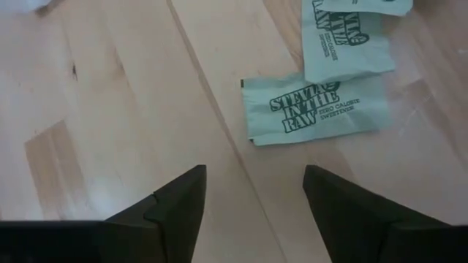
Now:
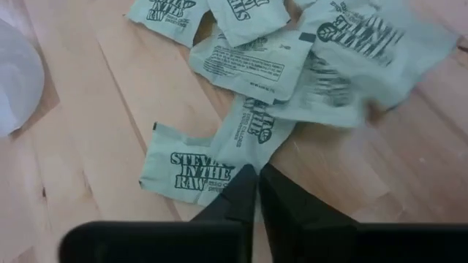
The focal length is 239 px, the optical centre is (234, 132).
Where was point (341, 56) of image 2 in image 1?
out of view
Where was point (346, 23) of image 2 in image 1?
out of view
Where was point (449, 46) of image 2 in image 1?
out of view
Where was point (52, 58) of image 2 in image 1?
out of view
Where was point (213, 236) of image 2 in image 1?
on the gripper
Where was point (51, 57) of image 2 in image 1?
out of view
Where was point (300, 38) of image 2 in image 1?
out of view
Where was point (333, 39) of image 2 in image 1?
out of view
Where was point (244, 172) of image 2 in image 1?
on the gripper
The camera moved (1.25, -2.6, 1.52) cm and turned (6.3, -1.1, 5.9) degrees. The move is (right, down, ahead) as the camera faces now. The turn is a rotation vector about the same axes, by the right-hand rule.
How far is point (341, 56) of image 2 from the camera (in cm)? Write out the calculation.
In image 1: out of view, so can't triangulate
Estimated depth ≈ 8.9 cm
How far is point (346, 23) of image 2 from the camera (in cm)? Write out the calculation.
In image 1: out of view, so can't triangulate
Estimated depth ≈ 9.1 cm
